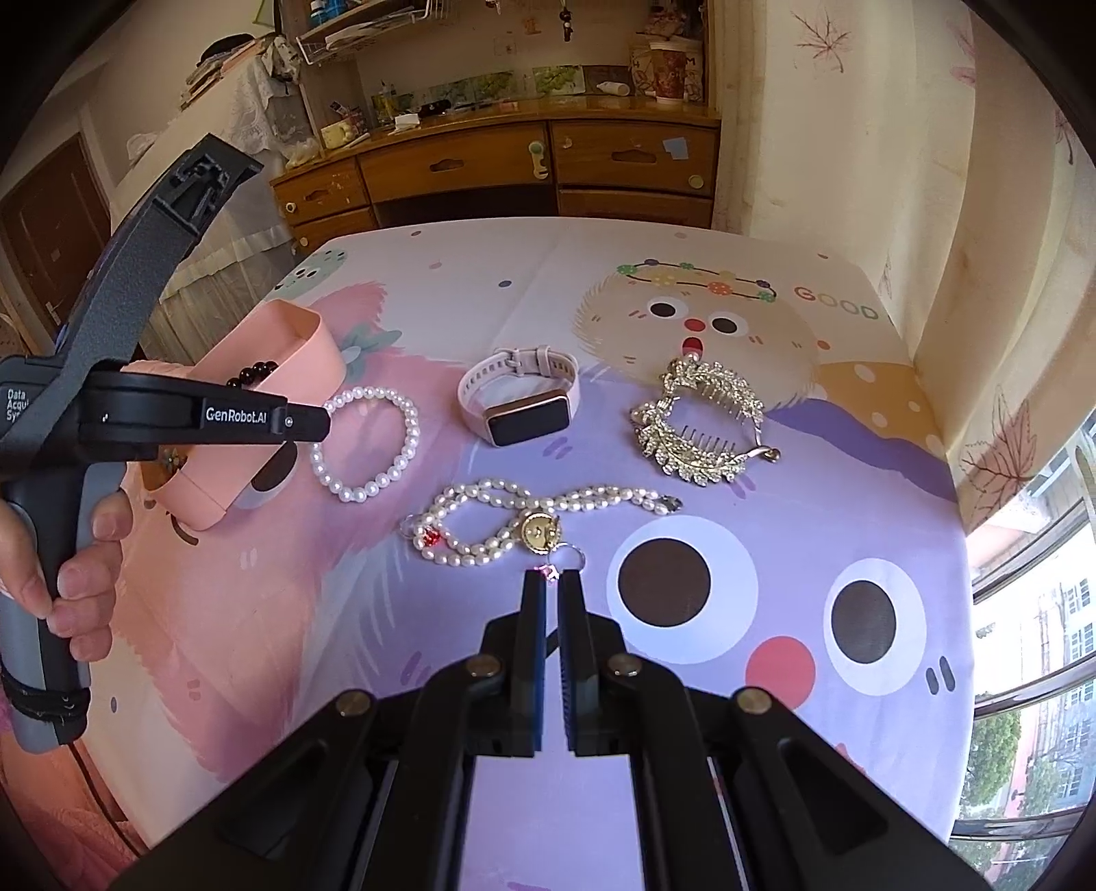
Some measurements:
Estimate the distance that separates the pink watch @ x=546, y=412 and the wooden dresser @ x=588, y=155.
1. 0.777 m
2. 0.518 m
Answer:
1. 0.777 m
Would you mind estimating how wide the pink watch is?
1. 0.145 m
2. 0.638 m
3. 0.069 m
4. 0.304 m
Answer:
3. 0.069 m
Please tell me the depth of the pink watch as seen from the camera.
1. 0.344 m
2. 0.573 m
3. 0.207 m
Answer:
3. 0.207 m
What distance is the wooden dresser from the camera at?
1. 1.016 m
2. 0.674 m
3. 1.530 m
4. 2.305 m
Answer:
2. 0.674 m
